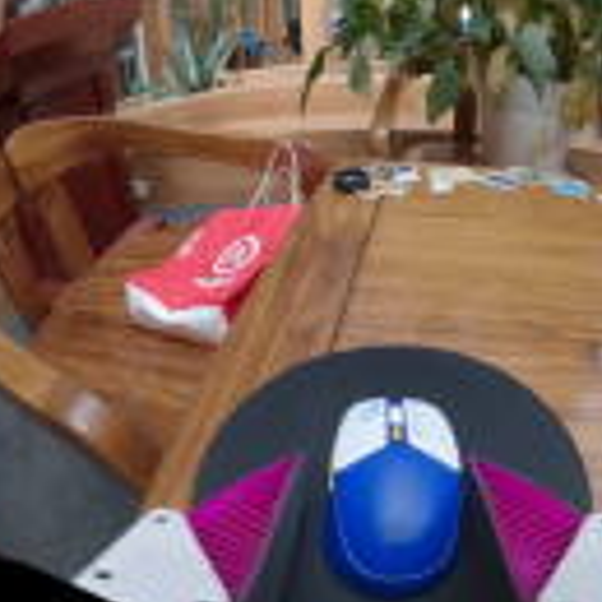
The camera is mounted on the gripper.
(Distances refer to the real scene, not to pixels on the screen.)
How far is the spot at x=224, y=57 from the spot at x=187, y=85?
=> About 35.2 centimetres.
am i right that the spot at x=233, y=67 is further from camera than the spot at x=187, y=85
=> Yep
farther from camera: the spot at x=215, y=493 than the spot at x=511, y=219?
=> Nope
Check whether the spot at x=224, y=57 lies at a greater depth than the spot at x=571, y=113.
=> Yep
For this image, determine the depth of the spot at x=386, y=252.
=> About 36.5 centimetres.
